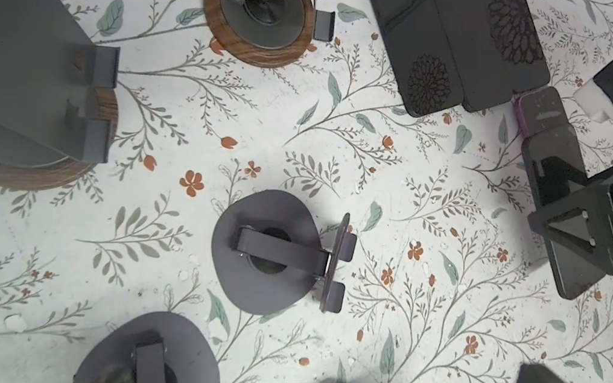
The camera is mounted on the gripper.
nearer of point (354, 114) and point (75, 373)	point (75, 373)
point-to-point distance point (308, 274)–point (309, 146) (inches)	3.8
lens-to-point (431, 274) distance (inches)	14.3
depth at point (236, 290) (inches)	11.8
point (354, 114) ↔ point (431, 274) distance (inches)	5.9
